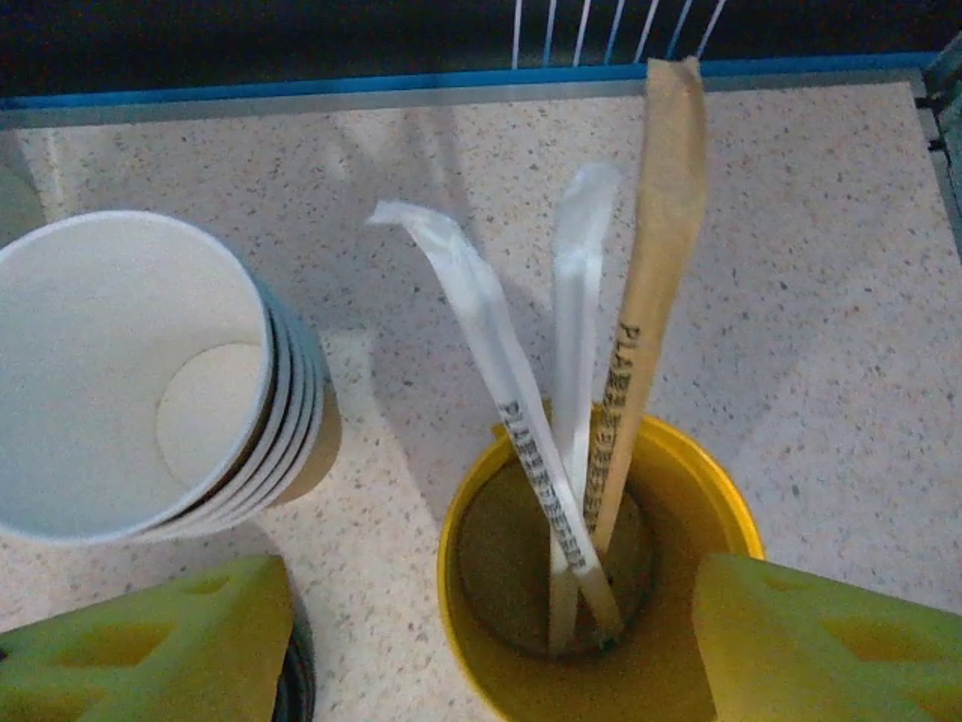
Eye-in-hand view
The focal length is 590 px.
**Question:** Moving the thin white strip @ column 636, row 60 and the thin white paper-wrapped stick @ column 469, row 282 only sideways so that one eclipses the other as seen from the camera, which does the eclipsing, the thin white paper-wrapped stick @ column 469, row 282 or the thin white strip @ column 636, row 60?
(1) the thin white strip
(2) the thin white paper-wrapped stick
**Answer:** 2

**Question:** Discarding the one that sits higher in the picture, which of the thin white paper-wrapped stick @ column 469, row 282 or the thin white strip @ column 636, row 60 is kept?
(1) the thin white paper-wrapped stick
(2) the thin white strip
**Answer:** 1

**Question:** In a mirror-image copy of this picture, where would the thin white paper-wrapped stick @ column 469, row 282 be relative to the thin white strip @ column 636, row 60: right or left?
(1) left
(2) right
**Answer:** 2

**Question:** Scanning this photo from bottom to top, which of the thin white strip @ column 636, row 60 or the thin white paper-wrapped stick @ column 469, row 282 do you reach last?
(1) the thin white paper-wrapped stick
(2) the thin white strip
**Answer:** 2

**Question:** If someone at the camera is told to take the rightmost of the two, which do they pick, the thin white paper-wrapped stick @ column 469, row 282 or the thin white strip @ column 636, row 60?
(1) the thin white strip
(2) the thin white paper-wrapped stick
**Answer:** 1

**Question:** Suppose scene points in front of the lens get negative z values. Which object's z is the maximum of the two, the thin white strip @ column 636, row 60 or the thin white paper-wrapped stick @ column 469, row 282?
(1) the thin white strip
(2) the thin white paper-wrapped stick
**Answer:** 2

